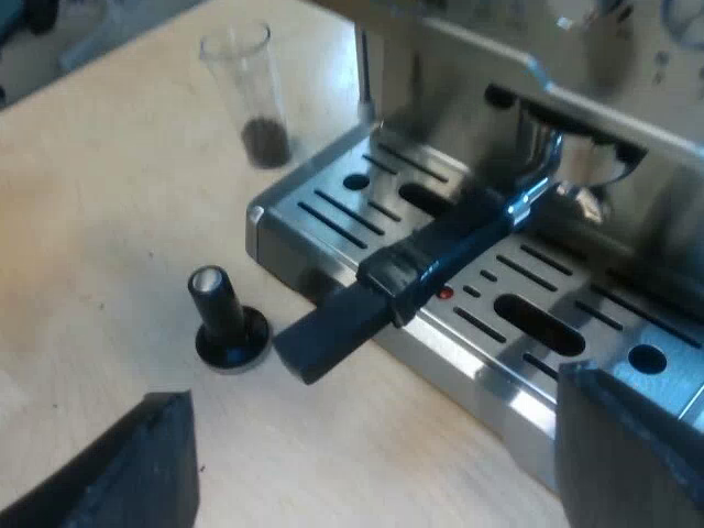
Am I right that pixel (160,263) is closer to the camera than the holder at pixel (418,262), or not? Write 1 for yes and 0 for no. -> 0
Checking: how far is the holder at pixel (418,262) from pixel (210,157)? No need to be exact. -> 14 inches
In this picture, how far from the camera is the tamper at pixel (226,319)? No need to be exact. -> 17 inches
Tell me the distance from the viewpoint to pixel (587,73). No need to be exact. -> 8 inches
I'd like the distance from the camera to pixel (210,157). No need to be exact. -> 23 inches
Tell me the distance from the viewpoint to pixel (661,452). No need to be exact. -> 3 inches
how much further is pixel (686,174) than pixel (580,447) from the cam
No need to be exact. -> 9 inches
